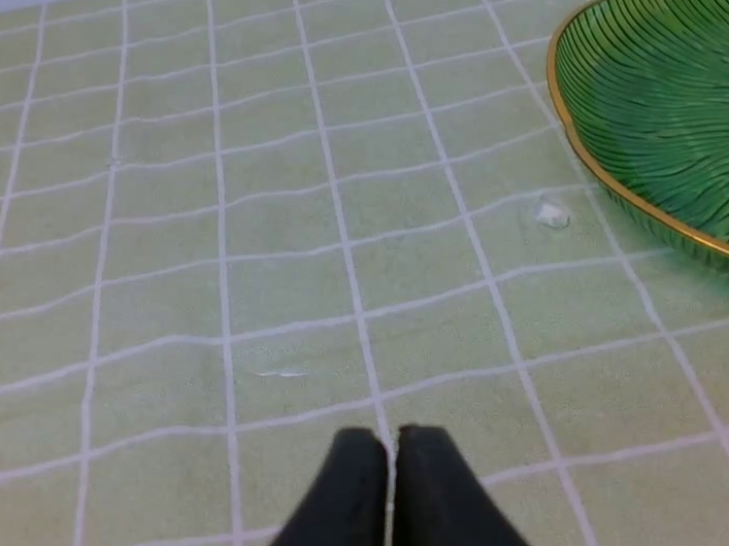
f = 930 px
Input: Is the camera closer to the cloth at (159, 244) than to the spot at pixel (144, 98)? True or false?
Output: true
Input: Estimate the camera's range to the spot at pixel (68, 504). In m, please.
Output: 0.276
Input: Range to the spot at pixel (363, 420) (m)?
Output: 0.286
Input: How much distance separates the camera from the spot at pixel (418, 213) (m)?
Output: 0.356
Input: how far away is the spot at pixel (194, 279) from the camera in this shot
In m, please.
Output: 0.343
